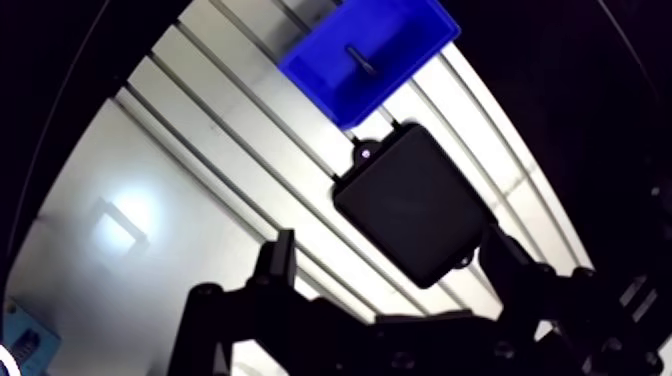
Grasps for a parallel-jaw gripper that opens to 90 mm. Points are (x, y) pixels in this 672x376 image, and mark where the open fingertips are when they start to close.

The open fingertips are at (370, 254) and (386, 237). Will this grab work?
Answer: Yes

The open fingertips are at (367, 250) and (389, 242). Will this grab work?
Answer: No

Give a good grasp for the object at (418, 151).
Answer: [[348, 145], [397, 190]]

